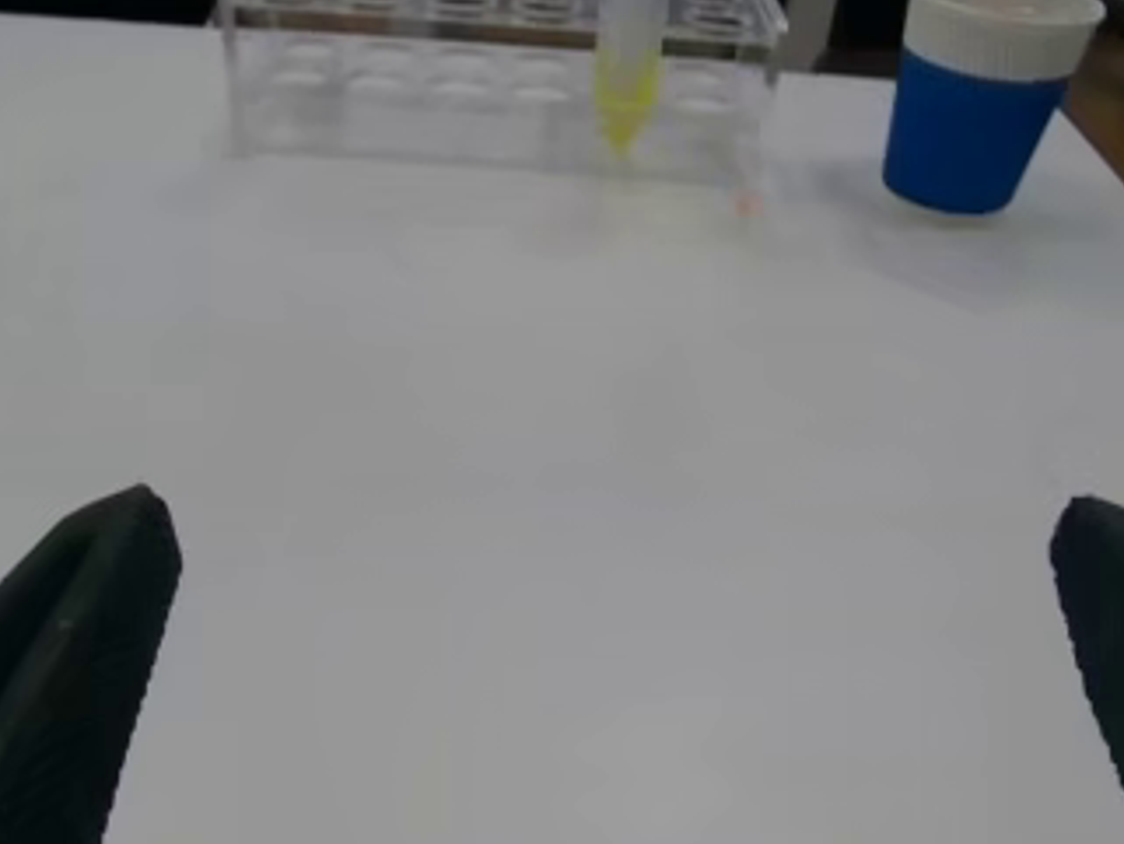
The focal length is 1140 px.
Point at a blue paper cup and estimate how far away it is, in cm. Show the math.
Position in the image: (1003, 22)
Opposite edges: (900, 79), (1060, 102)
Apparent size = √((1060 - 900)² + (102 - 79)²) = 162 px
Actual size ≈ 6.5 cm
Distance = focal length × actual size / apparent size = 1140 × 6.5 / 162 = 45.7 cm
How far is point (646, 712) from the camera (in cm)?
29.0
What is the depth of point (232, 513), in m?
0.34
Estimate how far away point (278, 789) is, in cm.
26.6
